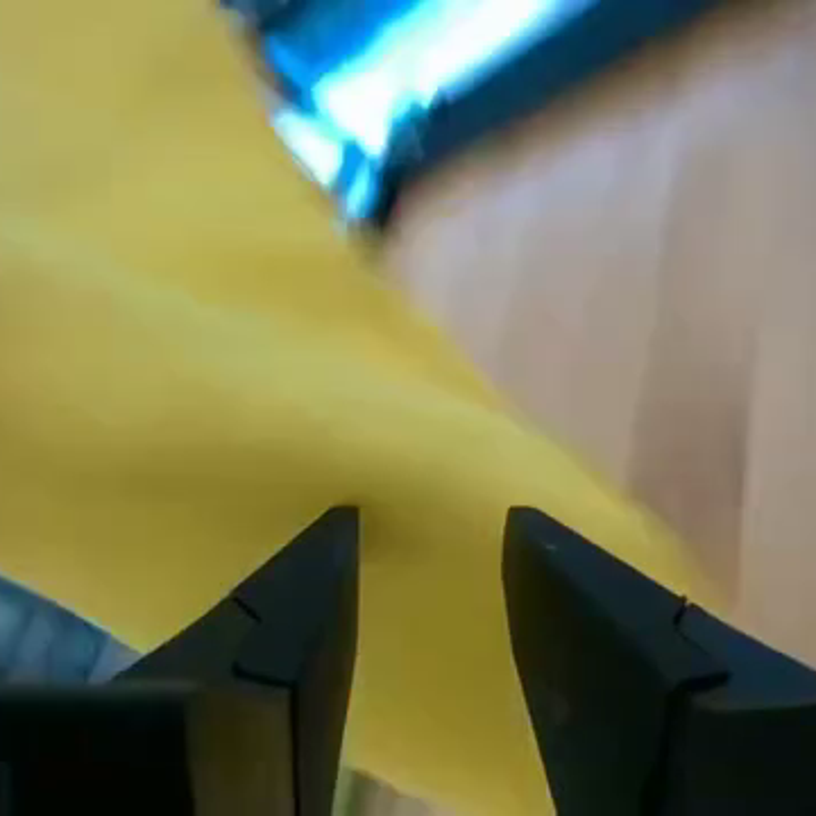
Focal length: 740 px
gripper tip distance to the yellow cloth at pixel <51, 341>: 7.4 centimeters
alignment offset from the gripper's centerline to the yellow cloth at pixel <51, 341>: left: 6.5 centimeters, then up: 2.5 centimeters
